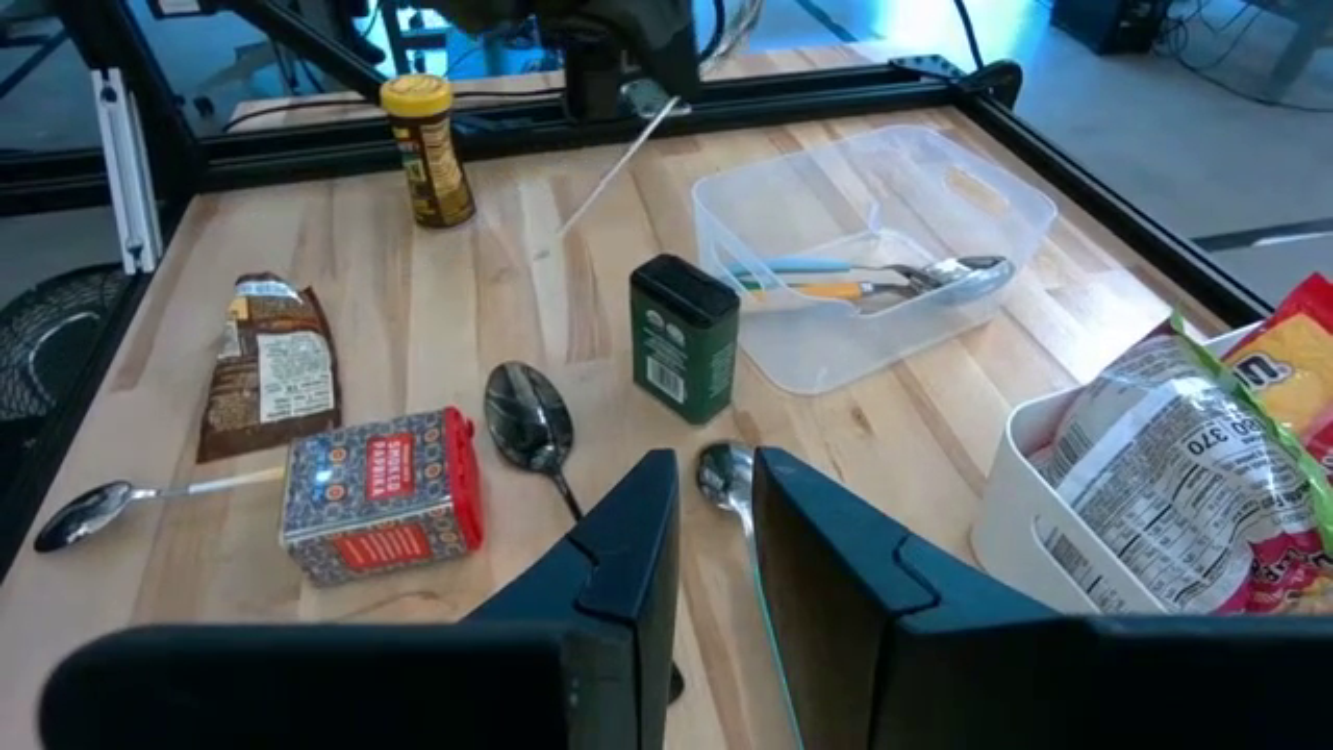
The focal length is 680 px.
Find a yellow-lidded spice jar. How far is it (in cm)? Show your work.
Pixel: (413, 94)
Opposite edges: (412, 75), (441, 225)
Span in pixels = √((441 - 412)² + (225 - 75)²) = 153 px
Physical span ≈ 10.8 cm
Depth = focal length · physical span / span in pixels = 680 · 10.8 / 153 = 48.0 cm
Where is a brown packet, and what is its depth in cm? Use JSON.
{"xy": [275, 394], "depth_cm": 39.8}
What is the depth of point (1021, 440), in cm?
29.5
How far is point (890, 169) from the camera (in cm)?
60.1
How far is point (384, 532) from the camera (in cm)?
30.2
